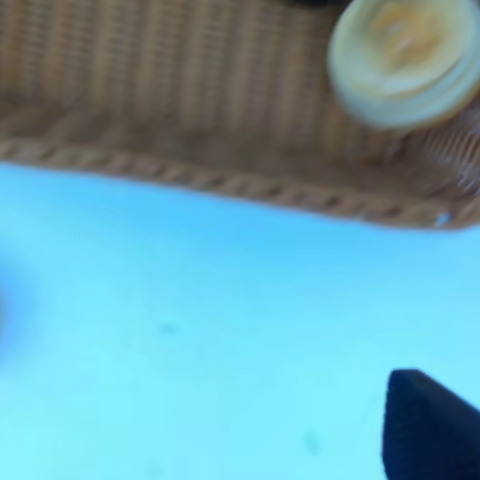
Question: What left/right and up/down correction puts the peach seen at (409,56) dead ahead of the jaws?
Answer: right: 10.9 cm / up: 4.7 cm

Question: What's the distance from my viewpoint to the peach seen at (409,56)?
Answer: 28.4 cm

